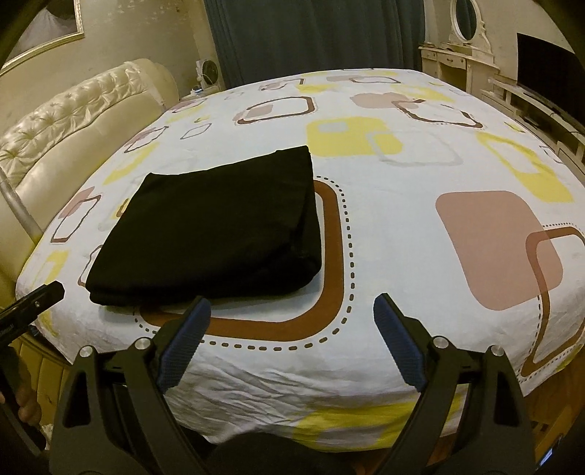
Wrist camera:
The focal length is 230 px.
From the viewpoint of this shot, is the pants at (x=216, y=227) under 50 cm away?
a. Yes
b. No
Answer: a. Yes
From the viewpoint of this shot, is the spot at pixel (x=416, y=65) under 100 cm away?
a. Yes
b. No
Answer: b. No
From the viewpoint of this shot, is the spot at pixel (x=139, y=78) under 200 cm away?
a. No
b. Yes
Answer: b. Yes
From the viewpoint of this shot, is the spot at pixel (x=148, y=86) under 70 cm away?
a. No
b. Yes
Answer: a. No
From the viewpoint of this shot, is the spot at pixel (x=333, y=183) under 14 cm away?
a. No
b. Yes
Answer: a. No
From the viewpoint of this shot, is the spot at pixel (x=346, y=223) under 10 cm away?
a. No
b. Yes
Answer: a. No
